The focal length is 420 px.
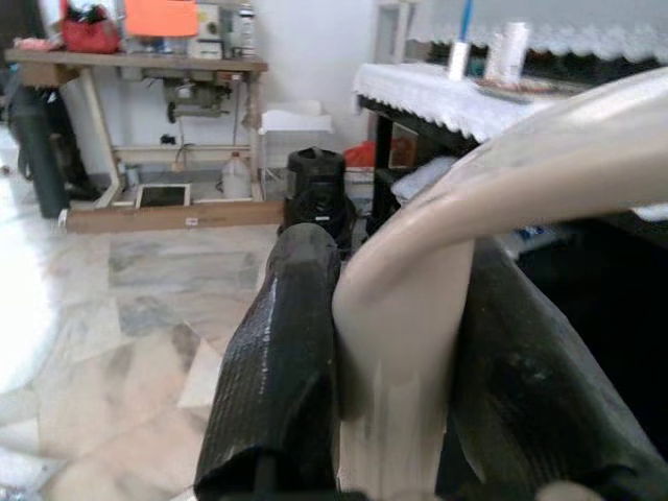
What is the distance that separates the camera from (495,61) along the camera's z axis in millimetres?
1098

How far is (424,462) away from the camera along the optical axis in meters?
0.08

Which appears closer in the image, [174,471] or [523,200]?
[523,200]

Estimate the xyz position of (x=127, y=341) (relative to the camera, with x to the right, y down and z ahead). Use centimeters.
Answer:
(-59.9, 28.2, 123.2)

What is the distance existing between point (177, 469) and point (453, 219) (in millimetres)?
1021

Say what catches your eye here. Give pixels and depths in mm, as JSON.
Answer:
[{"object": "dustpan handle", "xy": [501, 209], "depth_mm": 76}]

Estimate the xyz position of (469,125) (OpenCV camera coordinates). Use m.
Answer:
(0.331, -0.291, 1.030)

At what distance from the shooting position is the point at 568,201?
2.73 inches

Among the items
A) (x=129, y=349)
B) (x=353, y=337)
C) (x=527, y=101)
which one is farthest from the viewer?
(x=129, y=349)

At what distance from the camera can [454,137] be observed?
1096 millimetres

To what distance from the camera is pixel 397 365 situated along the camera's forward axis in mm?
68

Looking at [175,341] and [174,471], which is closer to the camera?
[174,471]

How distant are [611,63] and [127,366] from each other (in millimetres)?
1441

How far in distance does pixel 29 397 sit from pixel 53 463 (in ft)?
0.80

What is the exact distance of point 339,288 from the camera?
65 millimetres

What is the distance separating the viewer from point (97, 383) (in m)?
1.09

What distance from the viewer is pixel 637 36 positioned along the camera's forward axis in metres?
0.91
